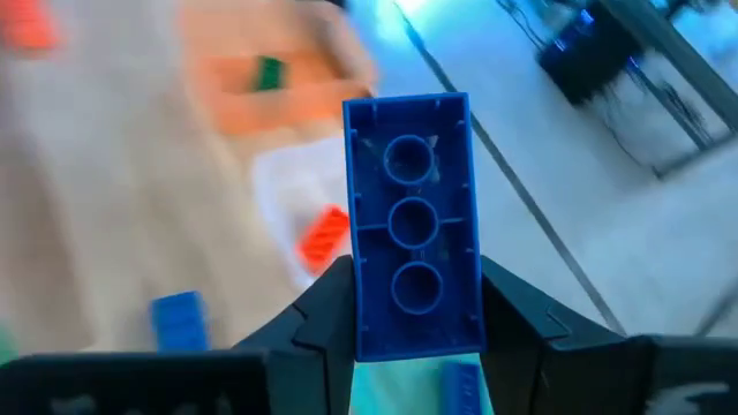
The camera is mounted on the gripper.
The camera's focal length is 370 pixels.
Turn this picture upside down. Is the red-orange block at (x=326, y=234) then on the left or right of the blue brick at (x=462, y=387)?
Answer:
Right
Nudge the red-orange block at (x=326, y=234) a little rightward in the picture: are the blue brick at (x=462, y=387) and the red-orange block at (x=326, y=234) then closer together or further apart?
Answer:
Closer together
Suppose you skip the red-orange block at (x=326, y=234) except when it is nearer the camera than the blue block at (x=408, y=131). Do you skip the red-orange block at (x=326, y=234)?
Answer:
Yes
